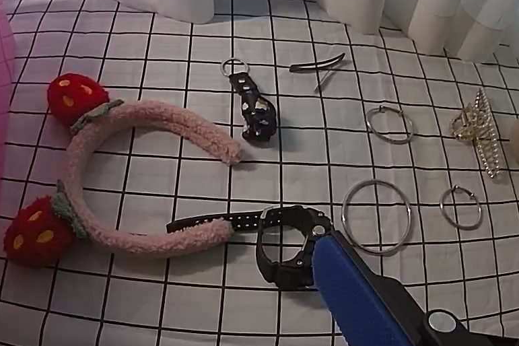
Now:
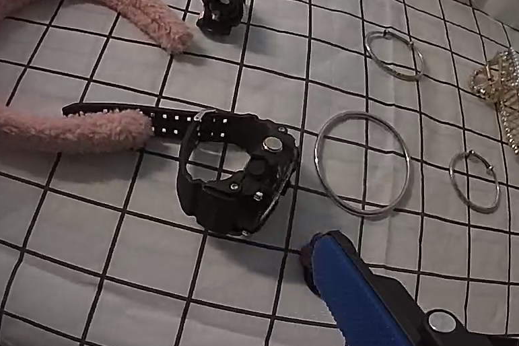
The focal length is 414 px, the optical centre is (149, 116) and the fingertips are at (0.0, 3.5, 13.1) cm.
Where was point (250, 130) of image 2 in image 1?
[298, 215]
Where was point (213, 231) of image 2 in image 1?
[285, 288]
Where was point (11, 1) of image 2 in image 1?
[96, 141]
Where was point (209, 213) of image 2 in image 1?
[284, 280]
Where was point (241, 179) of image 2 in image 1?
[303, 256]
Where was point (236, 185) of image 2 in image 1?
[300, 261]
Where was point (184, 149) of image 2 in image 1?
[260, 241]
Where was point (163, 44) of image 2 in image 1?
[223, 159]
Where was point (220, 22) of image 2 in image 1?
[262, 136]
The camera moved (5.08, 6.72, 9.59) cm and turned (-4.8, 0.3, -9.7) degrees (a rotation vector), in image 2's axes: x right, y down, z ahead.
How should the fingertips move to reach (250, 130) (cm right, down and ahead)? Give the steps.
Same point in image 1: (298, 215)
Lens distortion: too large to triangulate
Depth ≈ 23.2 cm
Right of the camera = (x - centre x) * depth / focal length = (250 - 149) * 23.2 / 414 = 5.7 cm
Down from the camera = (y - centre y) * depth / focal length = (130 - 116) * 23.2 / 414 = 0.8 cm
From the fingertips = (right, down, depth) - fingertips = (5.7, 0.8, 23.2) - (0.0, 3.5, 13.1) = (5.7, -2.7, 10.1) cm
Is that point where the fingertips would close? no
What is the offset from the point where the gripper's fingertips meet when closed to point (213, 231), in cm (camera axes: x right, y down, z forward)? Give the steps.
Same point in image 1: (285, 288)
Lens distortion: too large to triangulate
Depth ≈ 20.1 cm
Right of the camera ≈ 3.2 cm
Down from the camera ≈ 5.8 cm
From the fingertips = (right, down, depth) - fingertips = (3.2, 5.8, 20.1) - (0.0, 3.5, 13.1) = (3.2, 2.3, 7.0) cm
Is that point where the fingertips would close? no
